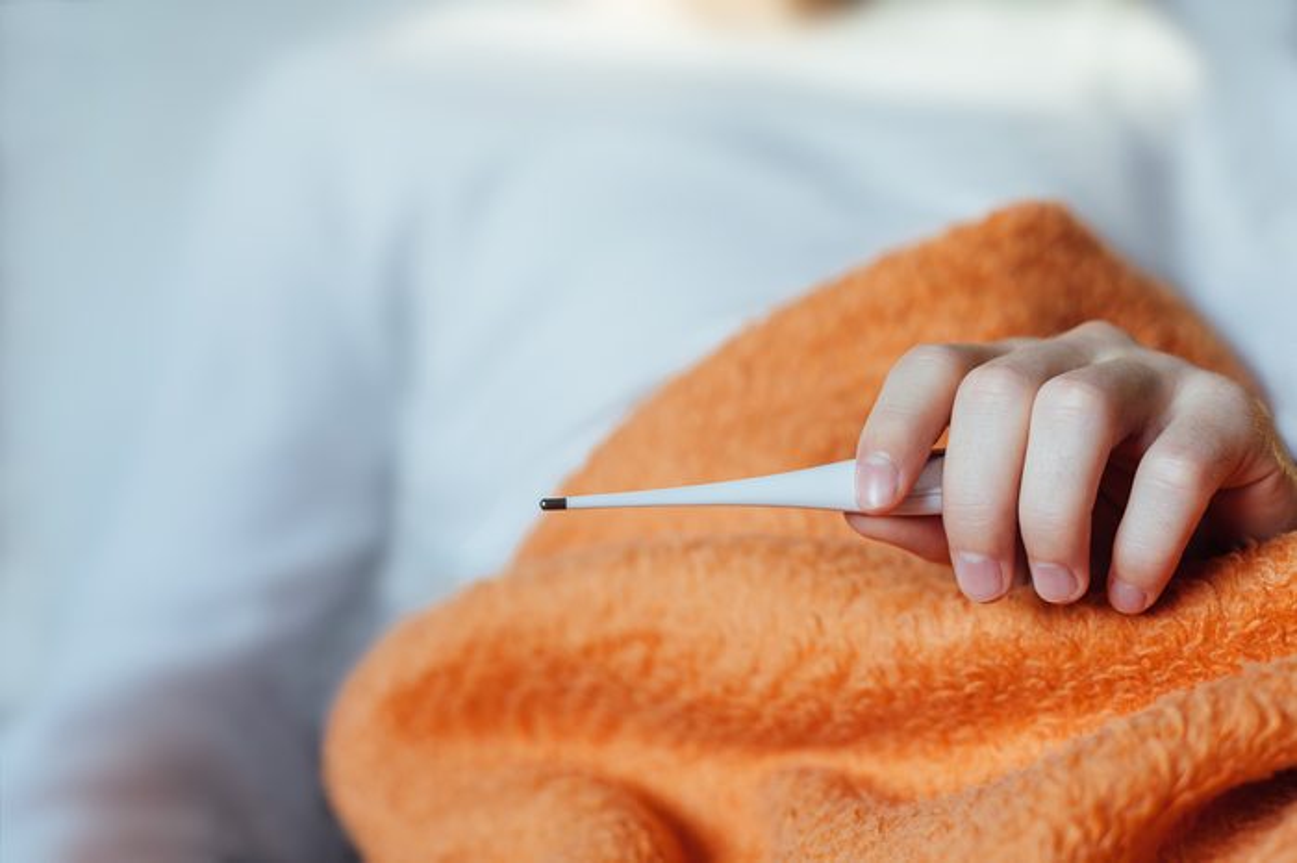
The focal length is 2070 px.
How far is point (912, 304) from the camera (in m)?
0.568
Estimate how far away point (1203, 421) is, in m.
0.431
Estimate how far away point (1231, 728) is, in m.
0.410
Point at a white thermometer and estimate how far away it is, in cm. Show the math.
Position in the image: (771, 493)
Opposite edges: (541, 500), (938, 486)
Apparent span = √((938 - 541)² + (500 - 486)²) = 397 px
True span ≈ 8.3 cm
Depth = focal length × true span / apparent span = 2070 × 8.3 / 397 = 43.3 cm
